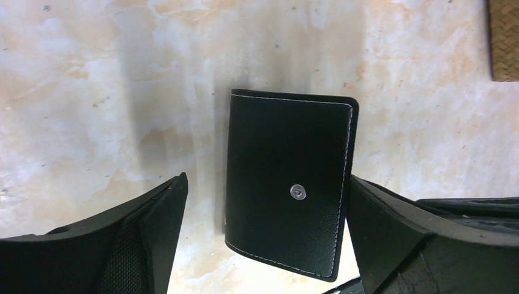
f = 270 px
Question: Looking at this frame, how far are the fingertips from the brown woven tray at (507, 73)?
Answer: About 291 millimetres from the brown woven tray at (507, 73).

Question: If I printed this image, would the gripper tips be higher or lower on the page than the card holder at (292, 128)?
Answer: In the image, the gripper tips appear lower than the card holder at (292, 128).

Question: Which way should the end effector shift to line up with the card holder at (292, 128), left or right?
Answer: Right.

